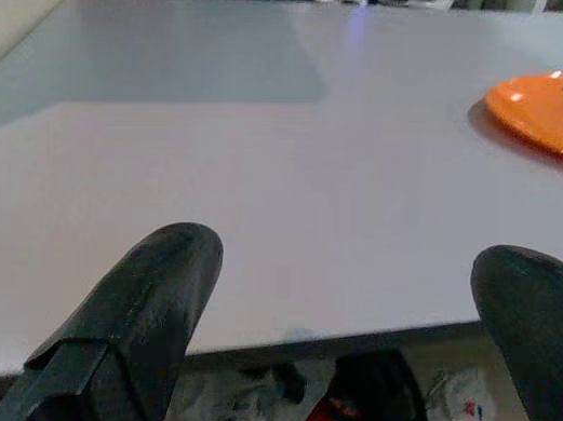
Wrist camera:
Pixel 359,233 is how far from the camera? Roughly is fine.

26 centimeters.

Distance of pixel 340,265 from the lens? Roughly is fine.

24 centimeters.

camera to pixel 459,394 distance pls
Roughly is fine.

94 centimeters.

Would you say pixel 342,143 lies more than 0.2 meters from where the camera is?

Yes.

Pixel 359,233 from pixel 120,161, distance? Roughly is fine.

18 centimeters.

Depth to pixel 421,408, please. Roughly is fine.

84 centimeters.

